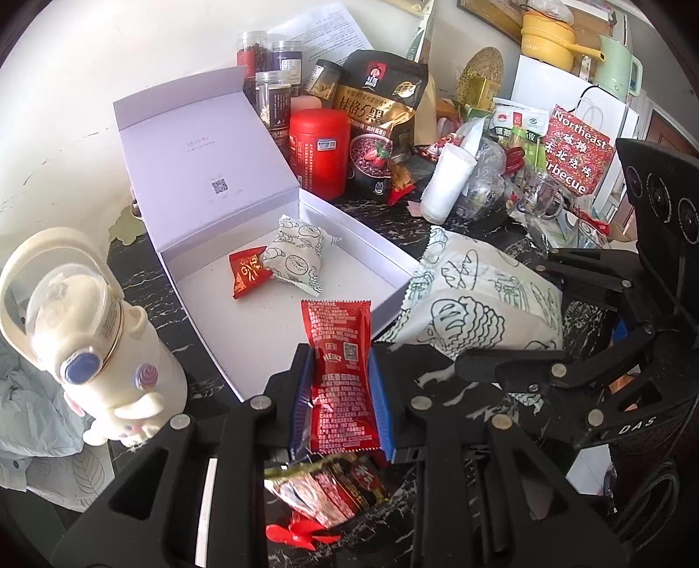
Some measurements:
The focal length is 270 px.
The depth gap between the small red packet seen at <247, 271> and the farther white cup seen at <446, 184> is 9 centimeters.
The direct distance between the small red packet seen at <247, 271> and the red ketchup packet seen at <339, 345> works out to 21 centimeters.
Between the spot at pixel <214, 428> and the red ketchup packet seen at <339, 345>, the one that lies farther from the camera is the red ketchup packet seen at <339, 345>.
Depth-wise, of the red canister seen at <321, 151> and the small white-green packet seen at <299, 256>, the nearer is the small white-green packet.
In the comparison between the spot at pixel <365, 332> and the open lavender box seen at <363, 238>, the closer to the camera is the spot at pixel <365, 332>.
